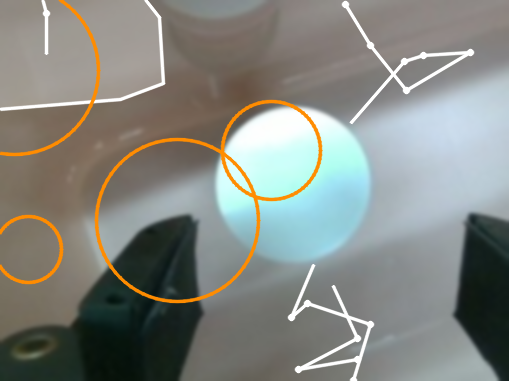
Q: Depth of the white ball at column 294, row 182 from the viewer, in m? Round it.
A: about 0.12 metres
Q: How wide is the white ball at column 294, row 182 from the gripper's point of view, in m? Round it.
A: about 0.04 metres
